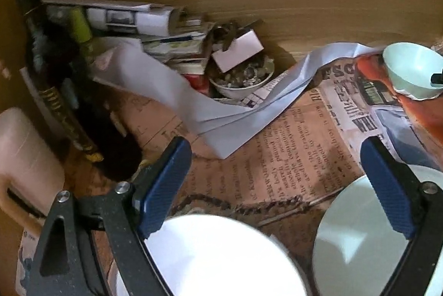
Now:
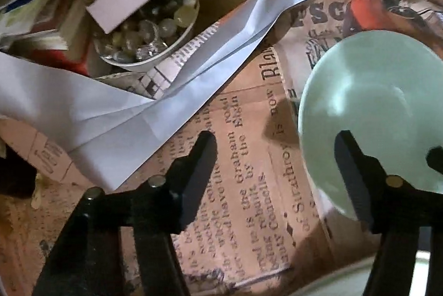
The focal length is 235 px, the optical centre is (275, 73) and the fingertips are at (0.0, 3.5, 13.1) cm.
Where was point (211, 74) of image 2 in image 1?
[284, 98]
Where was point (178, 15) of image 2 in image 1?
[265, 66]
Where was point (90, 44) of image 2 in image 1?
[207, 79]
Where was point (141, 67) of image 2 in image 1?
[244, 92]
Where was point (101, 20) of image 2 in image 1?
[220, 63]
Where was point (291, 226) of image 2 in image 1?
[340, 167]
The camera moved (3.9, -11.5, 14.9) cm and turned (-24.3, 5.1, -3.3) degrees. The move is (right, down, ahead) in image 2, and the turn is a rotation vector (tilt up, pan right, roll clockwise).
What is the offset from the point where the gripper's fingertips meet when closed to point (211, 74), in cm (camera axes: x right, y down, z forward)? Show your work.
Match in image 1: (284, 98)
Lens distortion: small
Without the rotation = (284, 98) rotated by (24.3, -5.1, 3.3) degrees = (264, -5)
Parallax in y = -5 - 74 = -79 px
Pixels from centre = -5 - 73 = -78 px
Depth = (focal length · move down - pixels from centre · move ahead) / parallax = (235 · (-11.5) - (-78) · 14.9) / (-79) = (-2702.5 - (-1162.2)) / (-79) = -1540.3 / (-79) = 19.5 cm
Right of the camera ≈ -5.5 cm
Down from the camera ≈ 0.1 cm
From the fingertips = (right, down, depth) - fingertips = (-5.5, 0.1, 19.5) - (0.0, 3.5, 13.1) = (-5.5, -3.4, 6.4) cm
Between the fingers? no
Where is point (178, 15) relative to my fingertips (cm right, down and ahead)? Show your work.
Match in image 1: (265, 66)
Lens distortion: too large to triangulate
Depth ≈ 18.2 cm
Right of the camera ≈ -8.2 cm
Down from the camera ≈ -4.9 cm
From the fingertips = (right, down, depth) - fingertips = (-8.2, -4.9, 18.2) - (0.0, 3.5, 13.1) = (-8.2, -8.4, 5.1) cm
Between the fingers? no
